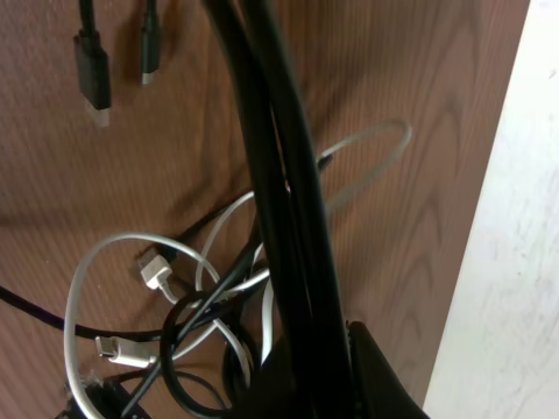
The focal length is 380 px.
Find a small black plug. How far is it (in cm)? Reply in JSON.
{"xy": [93, 70], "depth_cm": 19.0}
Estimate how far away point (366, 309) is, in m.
0.471
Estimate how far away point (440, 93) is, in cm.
35.9
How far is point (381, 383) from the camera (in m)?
0.064
